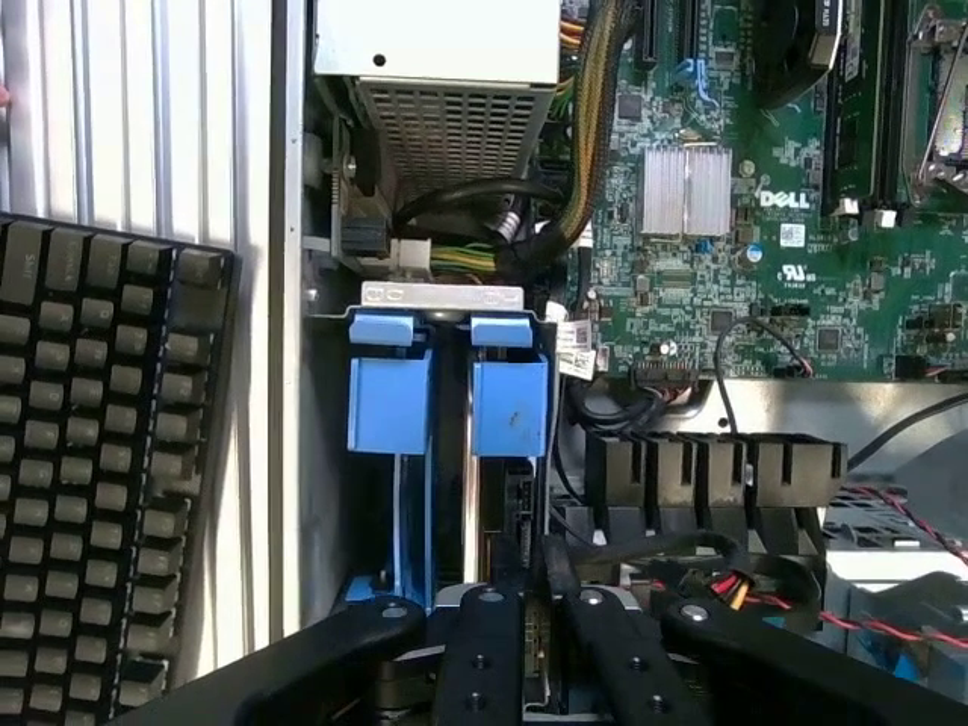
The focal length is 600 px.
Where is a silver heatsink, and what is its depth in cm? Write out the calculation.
Position in the image: (687, 180)
Endpoints: (685, 147), (685, 235)
Size in pixels = 235 - 147 = 88 px
Actual size ~ 4.3 cm
Distance from the camera = focal length * actual size / size in pixels = 600 * 4.3 / 88 = 29.3 cm
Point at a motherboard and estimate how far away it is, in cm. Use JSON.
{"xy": [720, 227], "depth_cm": 29.4}
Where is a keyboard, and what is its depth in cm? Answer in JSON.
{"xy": [115, 325], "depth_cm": 28.6}
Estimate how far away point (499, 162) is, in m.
0.219
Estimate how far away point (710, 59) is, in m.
0.301
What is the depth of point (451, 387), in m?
0.190
